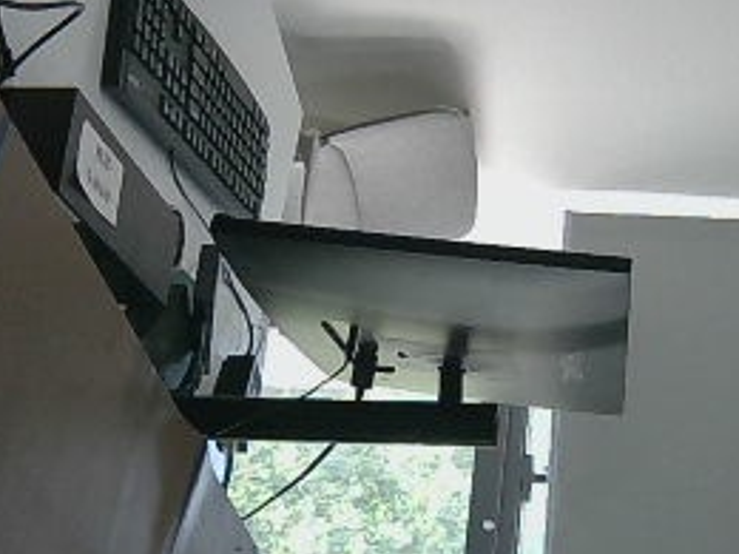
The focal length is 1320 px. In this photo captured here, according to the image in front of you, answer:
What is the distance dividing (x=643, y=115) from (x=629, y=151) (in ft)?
0.404

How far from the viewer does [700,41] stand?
7.720 feet

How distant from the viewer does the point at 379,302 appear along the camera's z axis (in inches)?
42.45

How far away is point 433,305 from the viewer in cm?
106.7

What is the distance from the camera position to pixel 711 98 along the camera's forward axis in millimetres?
2473

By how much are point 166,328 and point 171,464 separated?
0.195m

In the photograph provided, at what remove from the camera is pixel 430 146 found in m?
2.523

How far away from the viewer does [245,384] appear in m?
1.450

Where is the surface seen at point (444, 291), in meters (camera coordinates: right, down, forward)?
(0.059, 0.011, 1.032)

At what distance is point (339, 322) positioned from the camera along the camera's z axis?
1.152 m

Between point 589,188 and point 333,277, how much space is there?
1800 millimetres

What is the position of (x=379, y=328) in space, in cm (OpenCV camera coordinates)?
(0.9, 4.5, 114.9)

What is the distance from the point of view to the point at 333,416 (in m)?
1.205

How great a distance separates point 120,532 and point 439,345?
1.189ft

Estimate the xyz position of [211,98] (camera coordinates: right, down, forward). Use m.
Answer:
(-0.160, -0.181, 1.362)

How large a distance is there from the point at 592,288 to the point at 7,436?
444mm

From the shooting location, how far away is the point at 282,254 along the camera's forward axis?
3.333 ft
